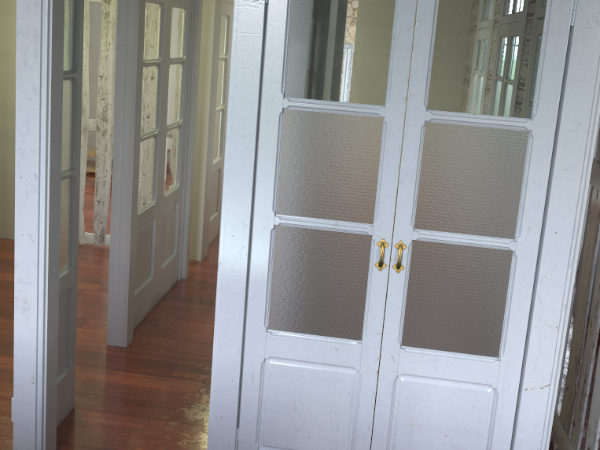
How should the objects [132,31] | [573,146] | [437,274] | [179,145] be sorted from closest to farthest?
1. [573,146]
2. [437,274]
3. [132,31]
4. [179,145]

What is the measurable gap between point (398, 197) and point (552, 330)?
2.39 ft

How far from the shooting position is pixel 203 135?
17.8 ft

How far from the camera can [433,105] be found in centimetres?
240

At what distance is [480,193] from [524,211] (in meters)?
0.16

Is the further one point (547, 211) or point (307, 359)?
point (307, 359)

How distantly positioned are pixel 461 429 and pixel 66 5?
230 cm

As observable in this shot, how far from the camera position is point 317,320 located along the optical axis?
265 cm

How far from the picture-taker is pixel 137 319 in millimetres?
4366

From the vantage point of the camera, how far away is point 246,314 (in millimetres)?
2690

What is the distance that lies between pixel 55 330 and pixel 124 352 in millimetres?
1191

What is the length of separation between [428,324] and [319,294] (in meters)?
0.41

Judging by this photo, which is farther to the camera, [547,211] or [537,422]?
[537,422]

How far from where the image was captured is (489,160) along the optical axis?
2.42 m

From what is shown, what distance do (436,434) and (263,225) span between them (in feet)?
3.37

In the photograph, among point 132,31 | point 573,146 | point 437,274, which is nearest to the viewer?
point 573,146

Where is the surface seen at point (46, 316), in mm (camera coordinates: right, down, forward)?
(-1002, 359, 2798)

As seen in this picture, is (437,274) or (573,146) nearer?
(573,146)

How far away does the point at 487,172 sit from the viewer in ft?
7.99

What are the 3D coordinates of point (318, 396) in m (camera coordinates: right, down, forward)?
(0.07, 0.65, 2.73)

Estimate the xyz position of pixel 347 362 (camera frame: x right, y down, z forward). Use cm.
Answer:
(18, 51, 266)

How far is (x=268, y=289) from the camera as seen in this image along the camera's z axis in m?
2.64

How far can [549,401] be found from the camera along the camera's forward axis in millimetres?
2606
